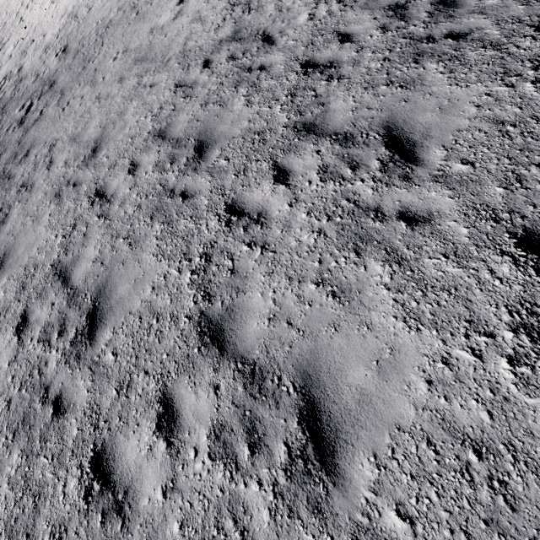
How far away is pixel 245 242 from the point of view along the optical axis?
14.3 ft

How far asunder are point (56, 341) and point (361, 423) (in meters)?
5.13

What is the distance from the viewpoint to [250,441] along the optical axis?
9.86 ft

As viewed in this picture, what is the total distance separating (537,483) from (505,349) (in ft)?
3.47

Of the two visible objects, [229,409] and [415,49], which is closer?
[229,409]

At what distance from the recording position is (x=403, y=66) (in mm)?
5043

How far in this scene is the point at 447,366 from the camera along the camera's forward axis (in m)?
2.72

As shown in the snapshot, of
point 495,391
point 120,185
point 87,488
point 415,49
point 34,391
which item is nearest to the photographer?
point 495,391

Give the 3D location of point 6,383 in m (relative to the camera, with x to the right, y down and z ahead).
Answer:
(-4.62, 1.99, 4.73)

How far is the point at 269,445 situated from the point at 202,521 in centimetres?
100

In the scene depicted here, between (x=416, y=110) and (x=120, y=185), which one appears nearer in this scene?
(x=416, y=110)

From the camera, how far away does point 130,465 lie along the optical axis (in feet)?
10.9

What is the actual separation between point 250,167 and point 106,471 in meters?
5.13

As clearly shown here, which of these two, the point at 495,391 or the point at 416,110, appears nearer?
the point at 495,391

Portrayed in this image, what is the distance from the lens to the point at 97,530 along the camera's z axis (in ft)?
10.2

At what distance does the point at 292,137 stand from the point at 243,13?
22.6 ft

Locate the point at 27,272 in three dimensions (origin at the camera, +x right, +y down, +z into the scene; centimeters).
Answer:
(-552, 7, 614)

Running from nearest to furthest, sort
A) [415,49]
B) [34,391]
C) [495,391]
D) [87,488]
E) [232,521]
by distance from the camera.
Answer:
[495,391] → [232,521] → [87,488] → [34,391] → [415,49]

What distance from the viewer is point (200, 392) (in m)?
3.46

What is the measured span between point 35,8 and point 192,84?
1066 inches

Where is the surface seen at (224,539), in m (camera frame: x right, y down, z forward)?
(-0.46, 2.68, 2.68)

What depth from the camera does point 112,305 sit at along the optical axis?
15.5 feet

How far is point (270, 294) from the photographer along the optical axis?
3.77 meters
